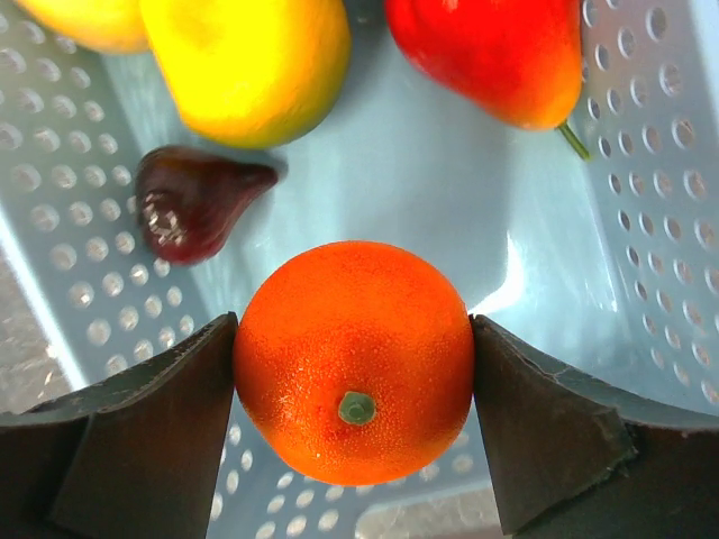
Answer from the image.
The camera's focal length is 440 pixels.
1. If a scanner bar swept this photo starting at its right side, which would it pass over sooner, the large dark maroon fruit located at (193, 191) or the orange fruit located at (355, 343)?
the orange fruit
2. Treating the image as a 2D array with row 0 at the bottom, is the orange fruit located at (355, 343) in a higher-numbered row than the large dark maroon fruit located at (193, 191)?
no
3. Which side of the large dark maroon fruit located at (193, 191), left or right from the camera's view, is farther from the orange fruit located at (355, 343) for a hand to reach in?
left
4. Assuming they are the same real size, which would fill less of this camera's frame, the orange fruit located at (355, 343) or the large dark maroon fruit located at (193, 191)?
the large dark maroon fruit
